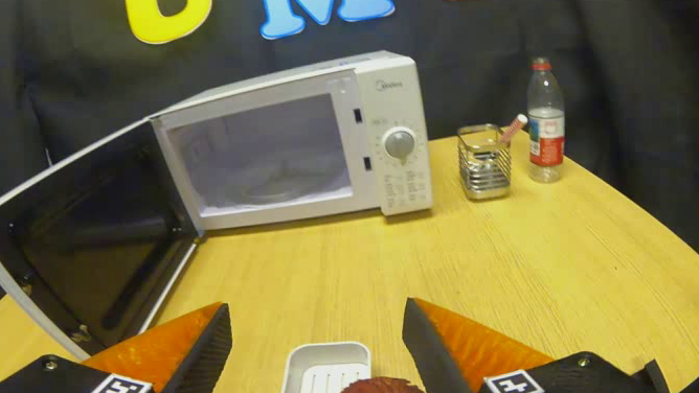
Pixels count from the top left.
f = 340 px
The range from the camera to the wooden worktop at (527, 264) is 33.3 centimeters.
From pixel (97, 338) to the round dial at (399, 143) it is 42.4 centimeters.
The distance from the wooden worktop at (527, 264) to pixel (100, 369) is 37.6 centimeters.
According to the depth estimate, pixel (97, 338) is 23.8 centimeters from the camera.
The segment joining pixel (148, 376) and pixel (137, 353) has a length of 1.5 centimeters.
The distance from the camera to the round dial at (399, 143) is 41.9 centimeters.
